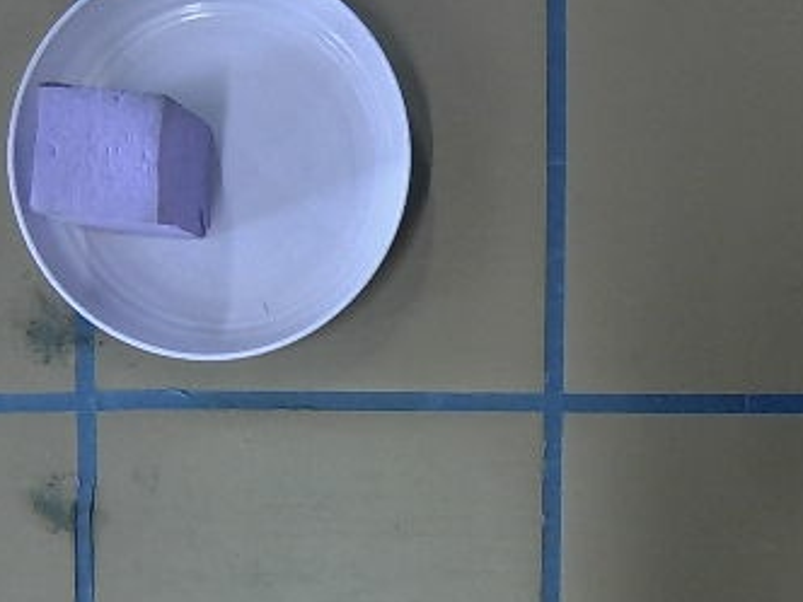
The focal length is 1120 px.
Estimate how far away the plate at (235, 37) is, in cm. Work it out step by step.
Real span ≈ 19.7 cm
Edge pixels: (8, 155), (409, 155)
Span in pixels = 409 - 8 = 401 px
Depth = focal length × real span / span in pixels = 1120 × 19.7 / 401 = 55.0 cm
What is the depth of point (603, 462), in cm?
56.8
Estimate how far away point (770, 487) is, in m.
0.566
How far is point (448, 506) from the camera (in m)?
0.571
